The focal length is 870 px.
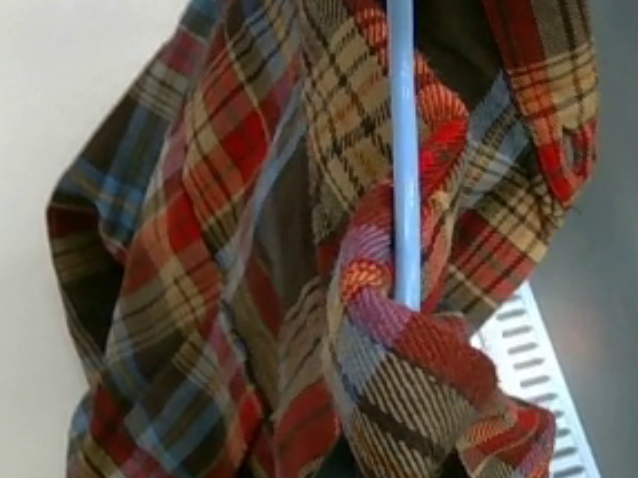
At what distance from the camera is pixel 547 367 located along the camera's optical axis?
492 millimetres

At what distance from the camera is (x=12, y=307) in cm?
51.3

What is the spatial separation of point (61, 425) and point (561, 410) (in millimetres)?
280

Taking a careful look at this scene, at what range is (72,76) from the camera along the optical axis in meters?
0.586

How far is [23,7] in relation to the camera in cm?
61.1

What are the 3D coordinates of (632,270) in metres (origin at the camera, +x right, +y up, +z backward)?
(0.191, -0.019, -0.518)

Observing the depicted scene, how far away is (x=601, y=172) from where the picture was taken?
0.549m

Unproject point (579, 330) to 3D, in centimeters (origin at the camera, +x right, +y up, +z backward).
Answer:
(15.4, -5.4, -50.2)

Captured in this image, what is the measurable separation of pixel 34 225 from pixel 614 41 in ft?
1.301

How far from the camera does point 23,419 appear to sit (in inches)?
19.01

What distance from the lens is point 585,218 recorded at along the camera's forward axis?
1.754ft

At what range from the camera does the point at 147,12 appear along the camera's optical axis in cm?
60.9

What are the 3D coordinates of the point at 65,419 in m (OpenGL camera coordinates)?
(-0.139, -0.100, -0.482)

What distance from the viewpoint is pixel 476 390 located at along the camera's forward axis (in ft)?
0.360
